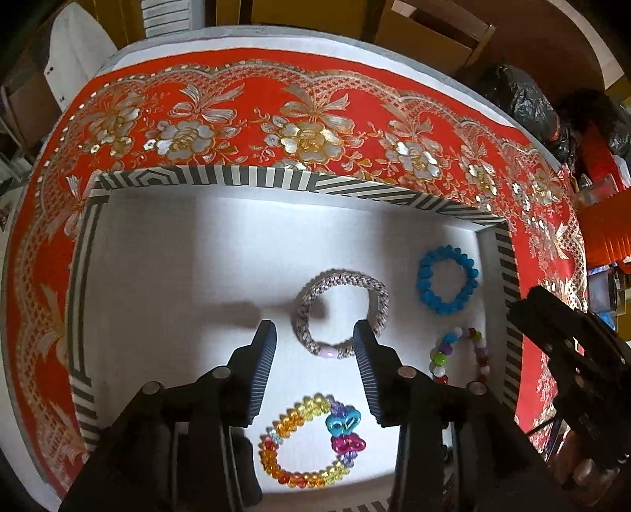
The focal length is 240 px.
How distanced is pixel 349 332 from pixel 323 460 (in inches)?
3.80

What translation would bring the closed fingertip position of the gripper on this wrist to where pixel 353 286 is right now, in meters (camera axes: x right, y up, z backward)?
(0.025, 0.020, -0.030)

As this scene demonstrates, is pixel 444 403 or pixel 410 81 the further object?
pixel 410 81

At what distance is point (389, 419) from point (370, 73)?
0.349 metres

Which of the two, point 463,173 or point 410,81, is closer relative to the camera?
point 463,173

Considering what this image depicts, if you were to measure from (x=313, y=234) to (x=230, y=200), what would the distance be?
0.062m

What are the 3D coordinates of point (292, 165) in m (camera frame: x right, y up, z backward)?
(-0.018, 0.077, -0.176)

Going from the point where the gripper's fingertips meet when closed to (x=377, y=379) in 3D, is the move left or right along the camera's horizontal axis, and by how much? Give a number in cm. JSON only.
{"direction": "right", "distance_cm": 2.2}

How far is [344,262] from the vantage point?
0.163 meters

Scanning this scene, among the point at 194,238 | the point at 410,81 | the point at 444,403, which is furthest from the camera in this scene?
the point at 410,81

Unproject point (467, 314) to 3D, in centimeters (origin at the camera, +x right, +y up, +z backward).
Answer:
(13.2, -4.4, -17.9)

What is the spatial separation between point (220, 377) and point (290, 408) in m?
0.079

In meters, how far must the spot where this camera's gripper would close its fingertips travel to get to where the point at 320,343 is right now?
0.023

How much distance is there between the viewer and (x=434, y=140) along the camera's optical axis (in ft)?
0.745

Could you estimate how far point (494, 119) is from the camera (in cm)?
30.4

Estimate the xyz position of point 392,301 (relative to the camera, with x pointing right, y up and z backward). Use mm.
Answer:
(54, -27, -165)

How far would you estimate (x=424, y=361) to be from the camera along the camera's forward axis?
16.1 cm

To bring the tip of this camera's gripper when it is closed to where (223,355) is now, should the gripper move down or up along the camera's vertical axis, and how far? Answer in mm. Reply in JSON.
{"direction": "down", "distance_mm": 21}

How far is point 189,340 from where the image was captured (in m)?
0.129

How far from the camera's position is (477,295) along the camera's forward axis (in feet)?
0.614

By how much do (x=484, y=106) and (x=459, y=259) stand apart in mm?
381

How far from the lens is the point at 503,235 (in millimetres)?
175

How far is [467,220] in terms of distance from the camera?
0.181 m

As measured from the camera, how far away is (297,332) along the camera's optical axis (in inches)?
5.75

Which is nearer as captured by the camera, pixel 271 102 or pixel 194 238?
pixel 194 238

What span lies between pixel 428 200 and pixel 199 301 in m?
0.169

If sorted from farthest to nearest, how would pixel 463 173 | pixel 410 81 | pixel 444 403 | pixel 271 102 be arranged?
pixel 410 81 > pixel 463 173 > pixel 271 102 > pixel 444 403
